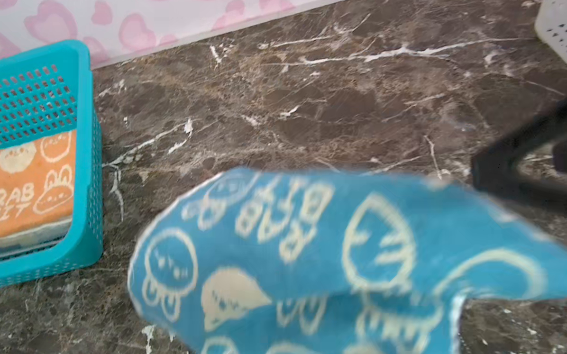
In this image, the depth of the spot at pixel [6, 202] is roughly 318mm.
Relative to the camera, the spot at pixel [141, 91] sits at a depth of 453mm.
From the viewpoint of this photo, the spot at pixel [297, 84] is 455mm away.
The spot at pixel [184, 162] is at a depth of 392mm.
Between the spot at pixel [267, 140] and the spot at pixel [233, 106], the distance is 72mm.
